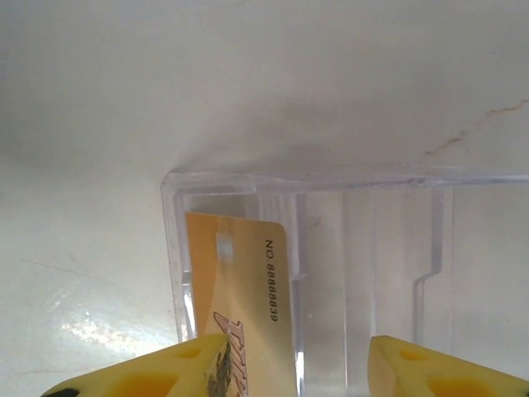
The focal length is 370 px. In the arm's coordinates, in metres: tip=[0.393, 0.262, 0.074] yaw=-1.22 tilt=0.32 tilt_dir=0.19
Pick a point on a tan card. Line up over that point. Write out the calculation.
Tan card: pixel (238, 254)
Going straight down, the gripper lands at: (298, 331)
Error right in the picture ~ -0.018 m
Error up in the picture ~ 0.020 m
Picture right, in the arm's axes = (cos(yaw), sin(yaw)) = (cos(-1.22), sin(-1.22)) = (0.344, -0.939)
Picture up, in the arm's axes = (-sin(yaw), cos(yaw)) = (0.939, 0.344)
Move = error right * picture right + error up * picture up = -0.018 * (0.344, -0.939) + 0.020 * (0.939, 0.344) = (0.013, 0.024) m
New position = tip + move = (0.393, 0.262) + (0.013, 0.024) = (0.406, 0.286) m
Distance to move = sqrt(0.013**2 + 0.024**2) = 0.027 m
Lined up before the move (within 0.02 m)? 0.027 >= 0.02, so no
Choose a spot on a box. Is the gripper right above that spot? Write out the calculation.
Box: pixel (465, 265)
Going straight down, the gripper lands at: (298, 331)
Error right in the picture ~ 0.072 m
Error up in the picture ~ 0.007 m
Picture right, in the arm's axes = (cos(yaw), sin(yaw)) = (cos(-1.22), sin(-1.22)) = (0.344, -0.939)
Picture up, in the arm's axes = (-sin(yaw), cos(yaw)) = (0.939, 0.344)
Move = error right * picture right + error up * picture up = 0.072 * (0.344, -0.939) + 0.007 * (0.939, 0.344) = (0.031, -0.065) m
New position = tip + move = (0.393, 0.262) + (0.031, -0.065) = (0.424, 0.197) m
Distance to move = sqrt(0.031**2 + (-0.065)**2) = 0.072 m
Lined up (within 0.02 m)? 0.072 >= 0.02, so no
